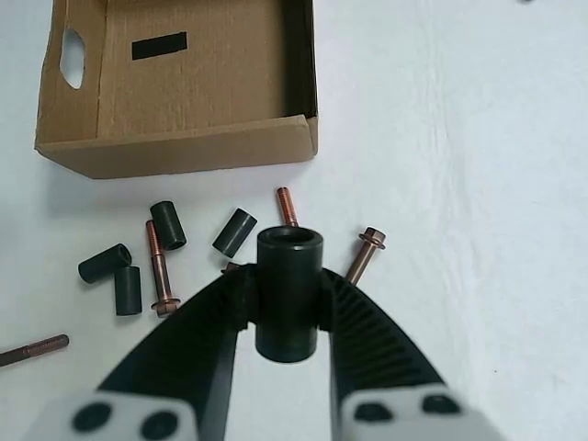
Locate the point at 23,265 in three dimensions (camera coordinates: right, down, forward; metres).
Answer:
(-0.216, 0.034, 0.321)

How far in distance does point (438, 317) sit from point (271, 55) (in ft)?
0.775

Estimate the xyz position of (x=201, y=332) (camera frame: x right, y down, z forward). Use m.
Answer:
(-0.025, 0.027, 0.102)

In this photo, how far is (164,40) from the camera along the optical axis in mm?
350

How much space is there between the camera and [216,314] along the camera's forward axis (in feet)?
0.362

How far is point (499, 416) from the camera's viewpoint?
0.261 metres

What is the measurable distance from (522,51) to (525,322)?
0.655 feet

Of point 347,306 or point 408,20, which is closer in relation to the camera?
point 347,306

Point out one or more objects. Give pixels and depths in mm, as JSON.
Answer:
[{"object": "upright black sleeve", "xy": [288, 275], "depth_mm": 128}]

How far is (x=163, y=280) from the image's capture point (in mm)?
298

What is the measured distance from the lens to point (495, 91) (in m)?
0.310

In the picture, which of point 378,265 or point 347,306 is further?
point 378,265

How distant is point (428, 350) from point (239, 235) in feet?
0.492

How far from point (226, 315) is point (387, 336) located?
4.2 centimetres

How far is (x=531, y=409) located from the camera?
0.851 feet

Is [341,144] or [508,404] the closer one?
[508,404]

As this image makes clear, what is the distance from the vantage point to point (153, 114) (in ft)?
1.102

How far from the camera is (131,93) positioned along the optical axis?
343 mm
